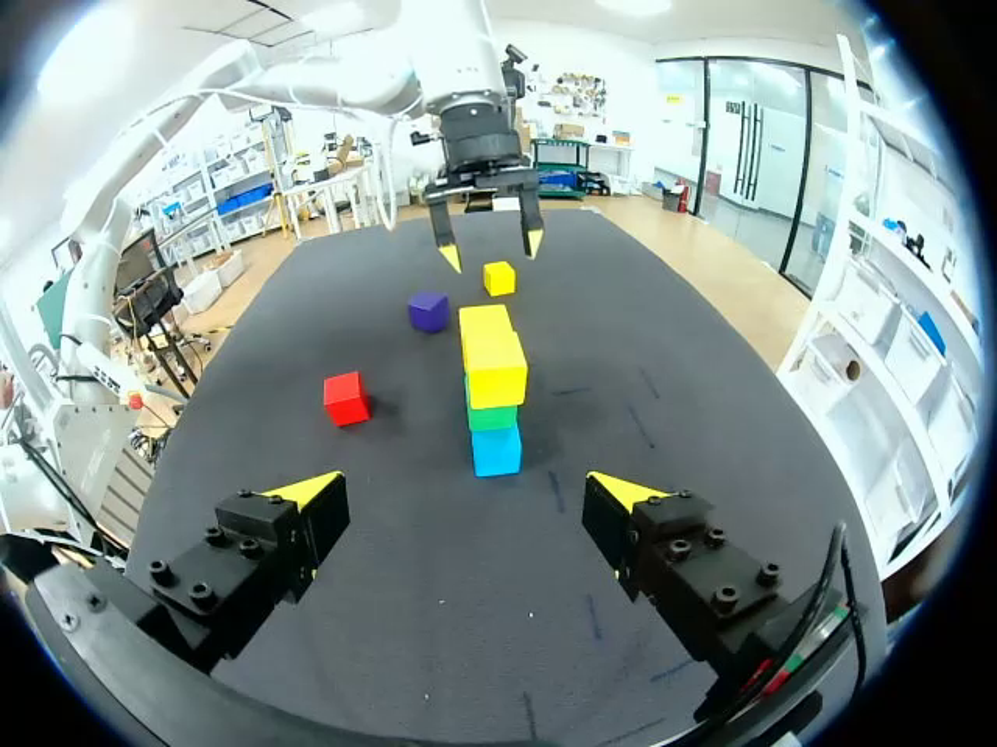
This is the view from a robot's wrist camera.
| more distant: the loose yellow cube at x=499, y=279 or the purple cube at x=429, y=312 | loose yellow cube |
